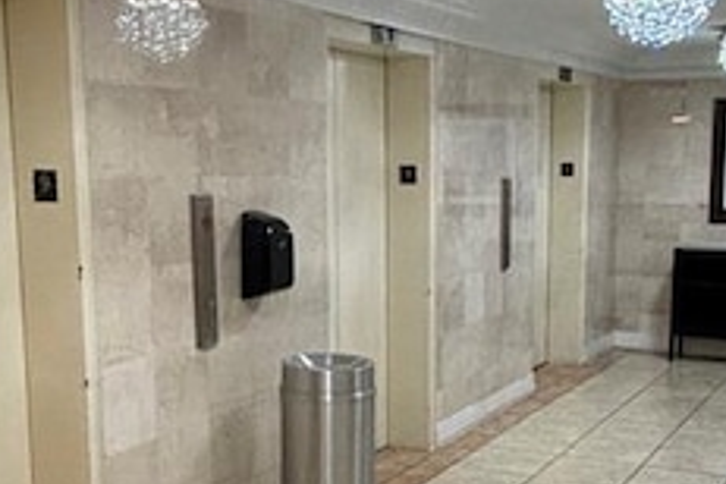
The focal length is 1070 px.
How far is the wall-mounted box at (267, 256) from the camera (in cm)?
392.2
